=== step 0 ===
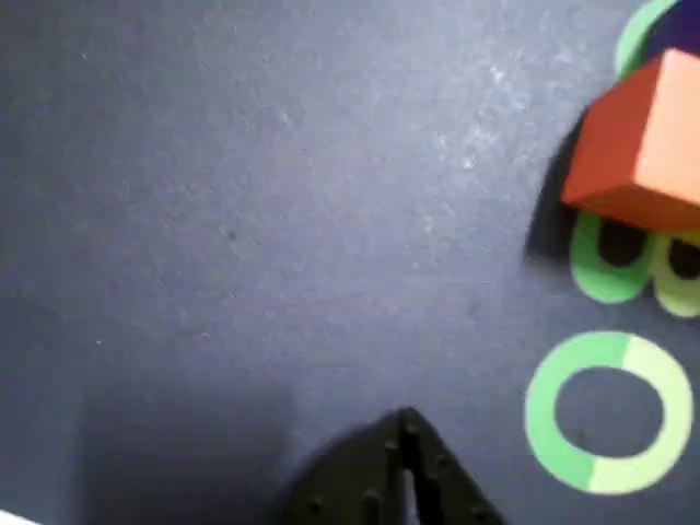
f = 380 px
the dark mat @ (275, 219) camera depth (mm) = 96
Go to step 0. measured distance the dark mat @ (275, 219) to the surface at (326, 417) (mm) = 52
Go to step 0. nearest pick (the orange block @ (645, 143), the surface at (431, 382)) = orange block @ (645, 143)
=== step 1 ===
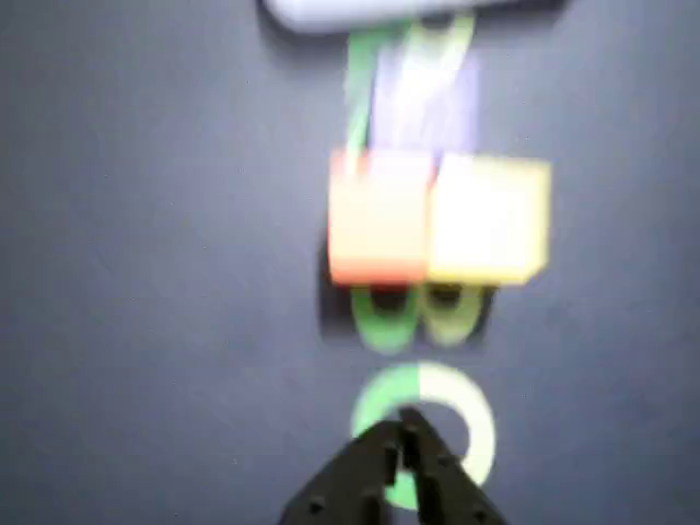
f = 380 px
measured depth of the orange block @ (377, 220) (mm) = 89
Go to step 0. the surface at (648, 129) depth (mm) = 75
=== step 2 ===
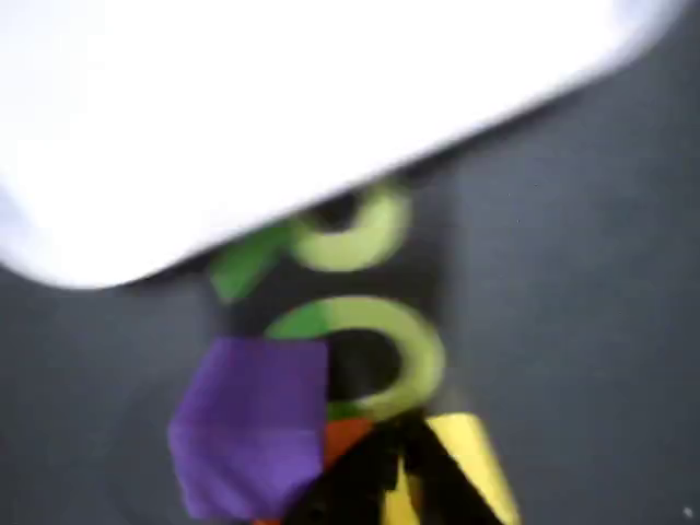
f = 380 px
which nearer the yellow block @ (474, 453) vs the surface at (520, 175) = surface at (520, 175)
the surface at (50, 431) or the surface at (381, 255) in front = surface at (381, 255)
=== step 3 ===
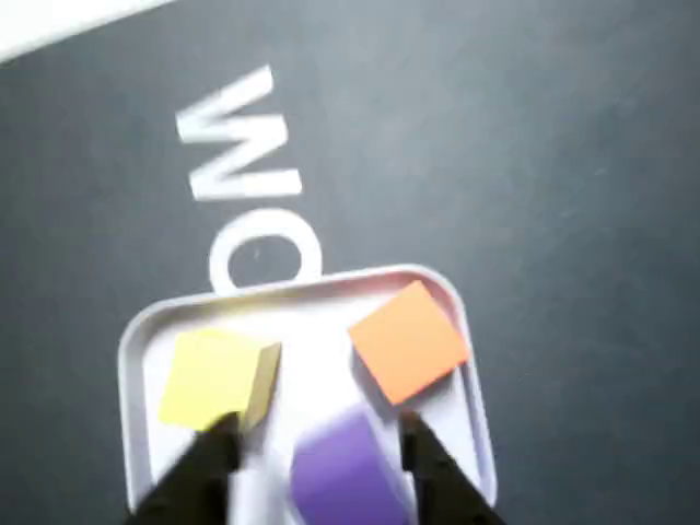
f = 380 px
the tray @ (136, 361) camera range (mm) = 141
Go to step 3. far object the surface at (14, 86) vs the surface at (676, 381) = surface at (14, 86)
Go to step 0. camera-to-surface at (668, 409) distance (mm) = 98
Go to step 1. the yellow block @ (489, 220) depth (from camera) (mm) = 90
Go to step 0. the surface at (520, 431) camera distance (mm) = 97
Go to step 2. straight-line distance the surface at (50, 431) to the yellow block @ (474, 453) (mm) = 122
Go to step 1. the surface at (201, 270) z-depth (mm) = 116
